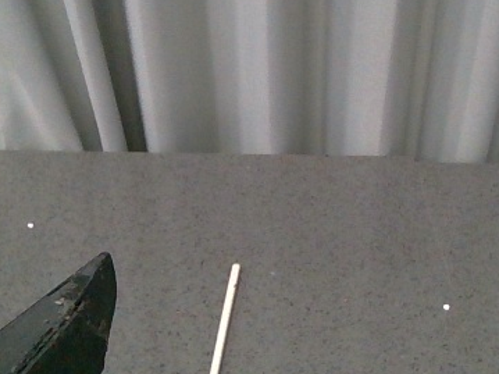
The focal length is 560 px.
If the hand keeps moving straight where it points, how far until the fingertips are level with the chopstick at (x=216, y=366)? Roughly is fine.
About 198 mm.
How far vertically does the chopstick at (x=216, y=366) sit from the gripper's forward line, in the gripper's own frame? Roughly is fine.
That's 281 mm down, gripper frame.
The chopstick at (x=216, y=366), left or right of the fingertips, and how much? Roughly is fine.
Something like 63 mm left.
